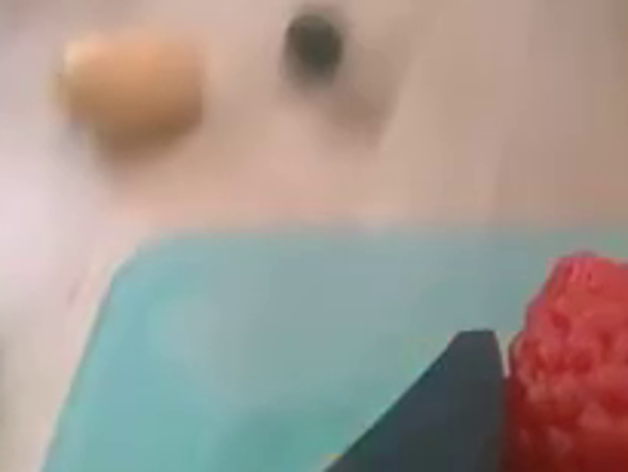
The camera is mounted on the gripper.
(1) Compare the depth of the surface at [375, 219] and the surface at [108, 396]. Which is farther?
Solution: The surface at [375, 219].
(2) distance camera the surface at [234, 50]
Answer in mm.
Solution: 445 millimetres.
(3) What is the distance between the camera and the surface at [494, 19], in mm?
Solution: 422 millimetres.
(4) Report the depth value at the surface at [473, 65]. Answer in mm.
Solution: 404 millimetres.
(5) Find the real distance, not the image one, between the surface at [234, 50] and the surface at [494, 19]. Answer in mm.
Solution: 114 millimetres.
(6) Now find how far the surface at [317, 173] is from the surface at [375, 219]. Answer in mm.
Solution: 35 millimetres.
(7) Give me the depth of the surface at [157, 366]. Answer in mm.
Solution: 278 millimetres.
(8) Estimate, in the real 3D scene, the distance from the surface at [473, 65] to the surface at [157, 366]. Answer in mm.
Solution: 196 millimetres.
